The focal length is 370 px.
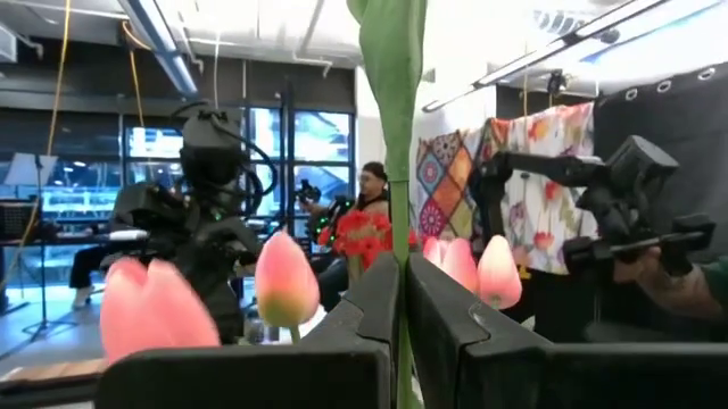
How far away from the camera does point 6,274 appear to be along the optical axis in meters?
3.302

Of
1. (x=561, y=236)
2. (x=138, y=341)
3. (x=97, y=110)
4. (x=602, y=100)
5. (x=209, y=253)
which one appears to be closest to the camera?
(x=138, y=341)

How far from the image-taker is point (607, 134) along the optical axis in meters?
2.059

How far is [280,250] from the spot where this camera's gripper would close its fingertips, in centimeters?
12.4

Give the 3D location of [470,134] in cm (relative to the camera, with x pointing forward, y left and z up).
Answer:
(308.7, -86.0, 61.7)

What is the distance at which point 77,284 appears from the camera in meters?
3.373

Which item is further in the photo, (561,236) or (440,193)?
(440,193)

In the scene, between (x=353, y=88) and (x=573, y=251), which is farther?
(x=353, y=88)

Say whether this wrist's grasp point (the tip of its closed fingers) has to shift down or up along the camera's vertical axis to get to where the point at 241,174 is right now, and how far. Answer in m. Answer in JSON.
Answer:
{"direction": "up", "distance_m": 0.058}

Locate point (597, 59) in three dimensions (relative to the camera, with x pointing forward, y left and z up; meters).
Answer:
(3.299, -2.080, 1.345)

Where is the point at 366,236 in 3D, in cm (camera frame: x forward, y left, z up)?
(61.2, 0.2, -4.8)

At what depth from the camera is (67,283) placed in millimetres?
3432

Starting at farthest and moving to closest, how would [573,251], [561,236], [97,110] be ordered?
1. [97,110]
2. [561,236]
3. [573,251]

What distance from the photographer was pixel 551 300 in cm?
251.5

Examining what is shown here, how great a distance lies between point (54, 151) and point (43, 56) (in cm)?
95.0

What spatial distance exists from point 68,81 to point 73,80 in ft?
0.133

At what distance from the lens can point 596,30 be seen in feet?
8.619

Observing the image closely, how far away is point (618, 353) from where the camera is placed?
3.5 centimetres

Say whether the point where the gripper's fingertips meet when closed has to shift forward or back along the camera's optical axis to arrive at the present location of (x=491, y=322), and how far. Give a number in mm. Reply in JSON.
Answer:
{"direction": "back", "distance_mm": 44}

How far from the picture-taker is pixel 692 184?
1.641 metres

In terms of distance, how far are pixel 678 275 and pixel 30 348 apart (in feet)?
12.268

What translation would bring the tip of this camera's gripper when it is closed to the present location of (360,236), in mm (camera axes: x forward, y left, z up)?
(505, 23, -29)

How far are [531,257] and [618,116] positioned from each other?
40.99 inches

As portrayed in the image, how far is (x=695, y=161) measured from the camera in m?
1.634

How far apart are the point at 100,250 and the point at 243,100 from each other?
83.65 inches

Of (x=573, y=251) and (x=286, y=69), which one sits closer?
(x=573, y=251)

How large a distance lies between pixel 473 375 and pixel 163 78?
4.630 m
